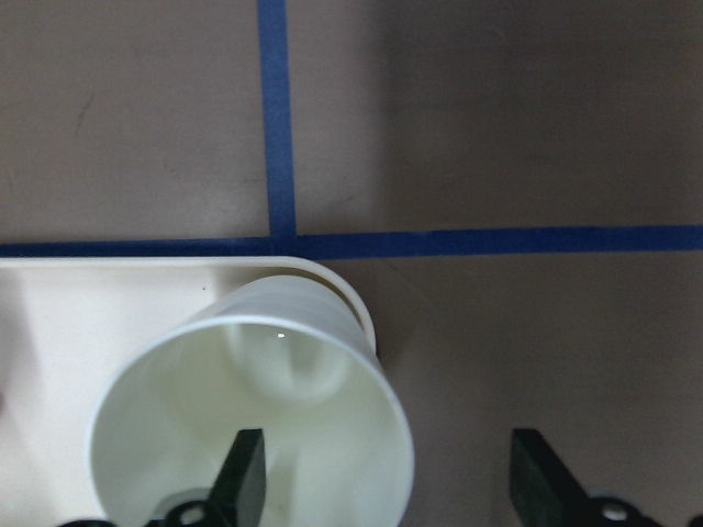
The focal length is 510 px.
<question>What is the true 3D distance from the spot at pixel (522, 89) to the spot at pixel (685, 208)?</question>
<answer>7.9 cm</answer>
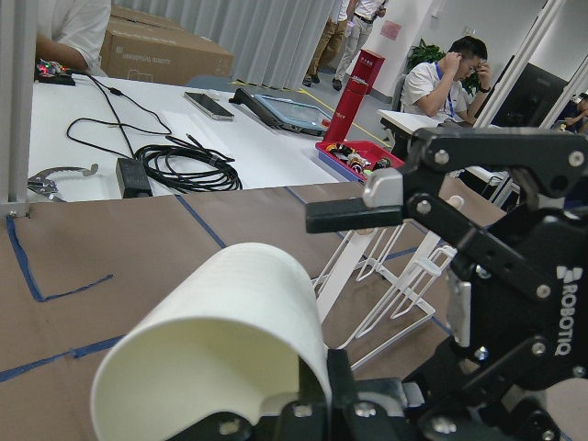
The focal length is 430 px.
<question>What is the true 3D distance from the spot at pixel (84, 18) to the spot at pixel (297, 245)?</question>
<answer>117.2 cm</answer>
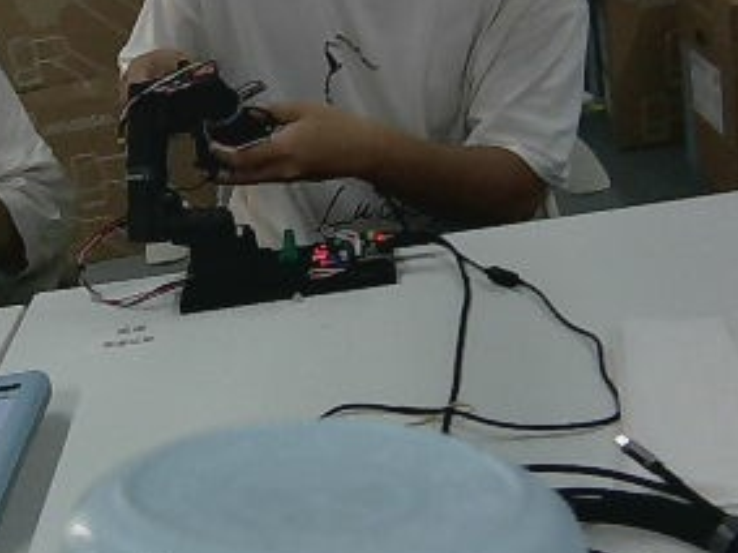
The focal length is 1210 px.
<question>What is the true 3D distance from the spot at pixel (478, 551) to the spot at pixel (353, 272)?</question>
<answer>96.7 cm</answer>
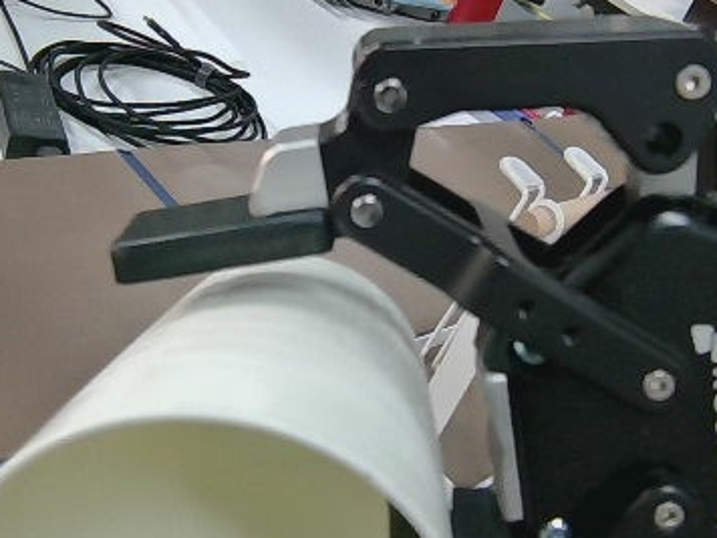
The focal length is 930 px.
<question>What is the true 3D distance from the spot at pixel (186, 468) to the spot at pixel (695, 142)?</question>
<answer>11.6 cm</answer>
